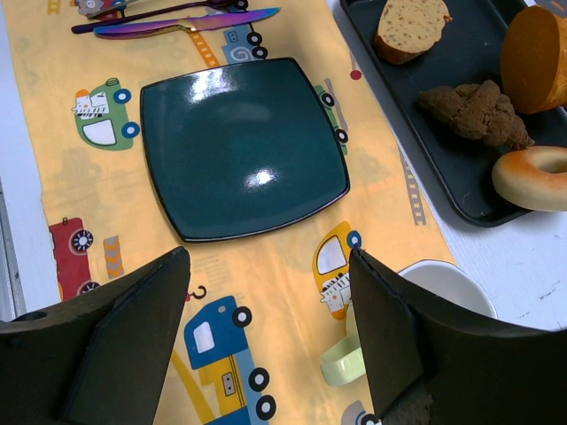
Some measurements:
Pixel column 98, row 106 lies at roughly 0.359 m from the camera.
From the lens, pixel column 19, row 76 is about 0.360 m away.
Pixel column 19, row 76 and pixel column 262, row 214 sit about 0.299 m from each other.
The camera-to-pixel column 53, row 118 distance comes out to 0.350 m.
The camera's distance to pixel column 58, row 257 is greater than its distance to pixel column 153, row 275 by 0.203 m.
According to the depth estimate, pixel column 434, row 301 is 0.090 m from the camera.
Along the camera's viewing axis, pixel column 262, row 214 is 0.323 m out.
